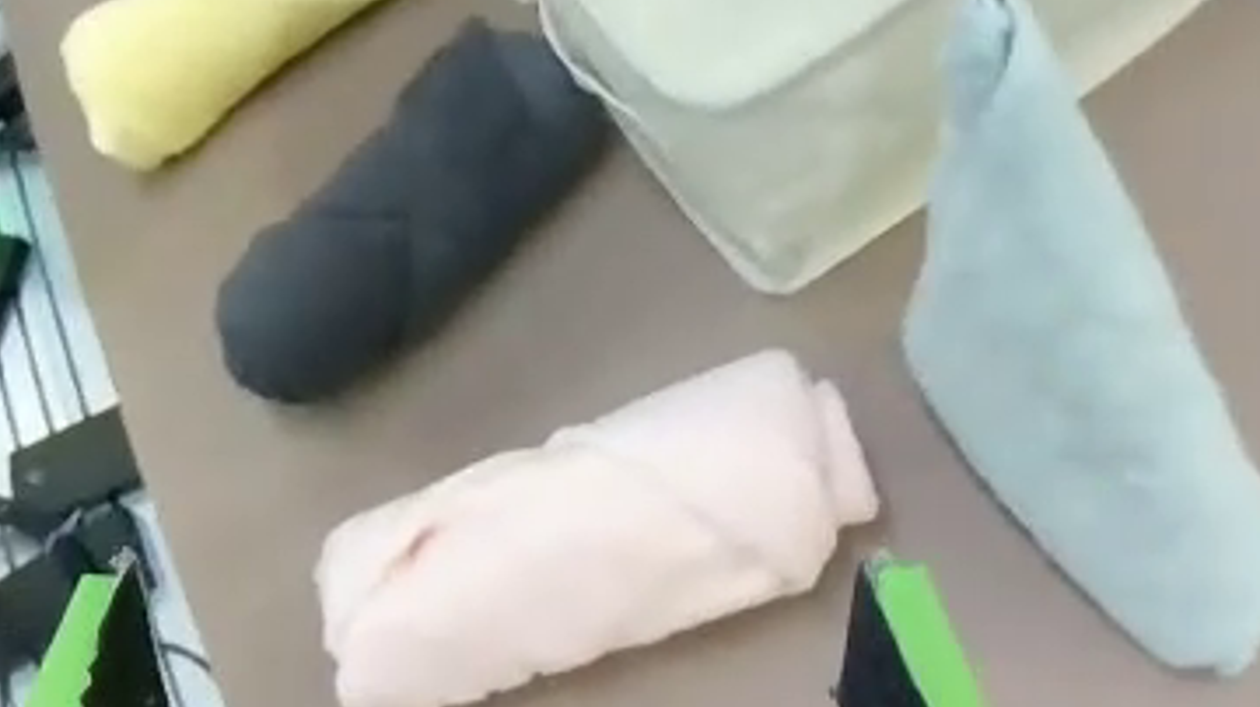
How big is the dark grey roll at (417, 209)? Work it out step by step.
True size ~ 19.8 cm
Opposite edges: (246, 385), (557, 67)
Apparent size = sqrt((557 - 246)**2 + (385 - 67)**2) = 445 px
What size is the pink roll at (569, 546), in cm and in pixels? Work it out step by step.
True size ~ 21.3 cm
Opposite edges: (323, 635), (857, 444)
Apparent size = sqrt((857 - 323)**2 + (635 - 444)**2) = 567 px
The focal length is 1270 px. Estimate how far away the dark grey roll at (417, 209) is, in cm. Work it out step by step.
Distance = focal length * true size / apparent size = 1270 * 19.8 / 445 = 56.5 cm
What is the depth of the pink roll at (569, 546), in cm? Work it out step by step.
Distance = focal length * true size / apparent size = 1270 * 21.3 / 567 = 47.7 cm
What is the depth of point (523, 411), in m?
0.56
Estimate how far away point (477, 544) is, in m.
0.46
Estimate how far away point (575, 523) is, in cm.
44.8
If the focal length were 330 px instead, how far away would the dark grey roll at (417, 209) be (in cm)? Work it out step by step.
Distance = focal length * true size / apparent size = 330 * 19.8 / 445 = 14.7 cm
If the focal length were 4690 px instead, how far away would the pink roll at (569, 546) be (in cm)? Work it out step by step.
Distance = focal length * true size / apparent size = 4690 * 21.3 / 567 = 176.2 cm
